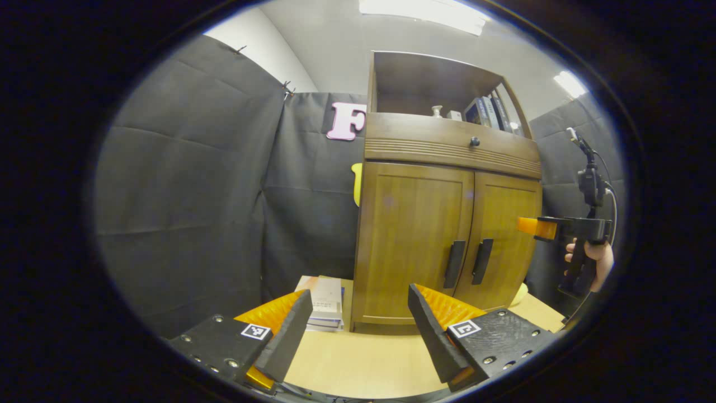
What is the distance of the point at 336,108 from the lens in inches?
41.62

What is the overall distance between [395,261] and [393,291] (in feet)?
0.368

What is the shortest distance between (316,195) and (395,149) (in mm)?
659

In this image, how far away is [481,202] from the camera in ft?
1.295

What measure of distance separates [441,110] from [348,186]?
0.724m

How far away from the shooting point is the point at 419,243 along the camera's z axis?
435mm

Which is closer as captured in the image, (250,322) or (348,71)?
(250,322)

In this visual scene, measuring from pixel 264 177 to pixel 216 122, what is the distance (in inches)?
18.55

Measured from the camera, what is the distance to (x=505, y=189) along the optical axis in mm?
383

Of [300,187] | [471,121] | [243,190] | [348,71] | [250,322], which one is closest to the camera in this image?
[250,322]

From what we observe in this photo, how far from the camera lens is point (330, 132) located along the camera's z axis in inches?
41.46

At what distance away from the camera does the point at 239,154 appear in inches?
28.51

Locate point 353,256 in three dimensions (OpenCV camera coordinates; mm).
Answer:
(-18, 340, 988)

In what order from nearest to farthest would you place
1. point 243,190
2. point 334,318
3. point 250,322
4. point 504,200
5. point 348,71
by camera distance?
point 250,322, point 504,200, point 334,318, point 243,190, point 348,71

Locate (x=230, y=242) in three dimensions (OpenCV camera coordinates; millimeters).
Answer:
(-583, 200, 660)

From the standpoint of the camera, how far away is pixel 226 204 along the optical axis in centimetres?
65.9

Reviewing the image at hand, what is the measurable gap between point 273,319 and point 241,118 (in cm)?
101.9

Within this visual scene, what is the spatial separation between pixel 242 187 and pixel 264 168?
20.6 centimetres

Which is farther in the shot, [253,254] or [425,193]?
[253,254]

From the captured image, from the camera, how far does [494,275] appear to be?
386 mm

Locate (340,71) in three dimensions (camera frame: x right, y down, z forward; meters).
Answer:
(-0.212, -2.001, 1.742)

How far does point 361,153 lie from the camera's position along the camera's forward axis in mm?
1041

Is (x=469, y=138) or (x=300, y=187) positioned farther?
(x=300, y=187)
